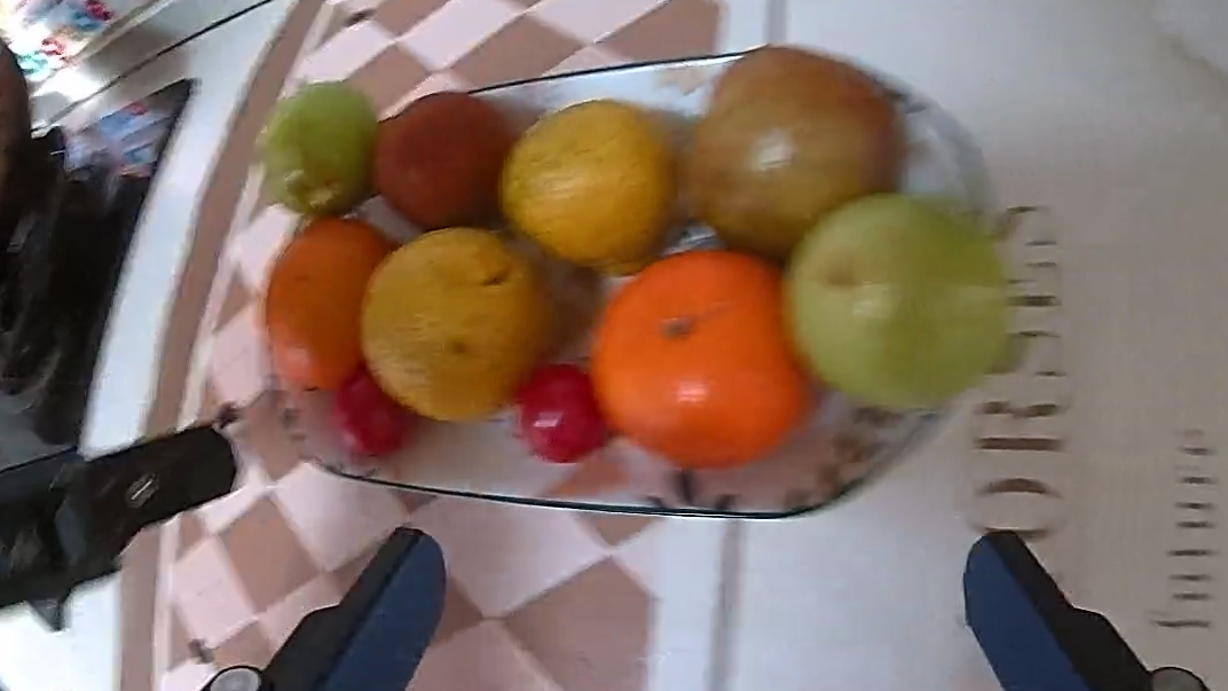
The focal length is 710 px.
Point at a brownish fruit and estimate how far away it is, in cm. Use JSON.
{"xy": [799, 135], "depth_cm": 17.9}
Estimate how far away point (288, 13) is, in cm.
38.8
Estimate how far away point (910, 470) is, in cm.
21.0
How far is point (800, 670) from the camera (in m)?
0.200
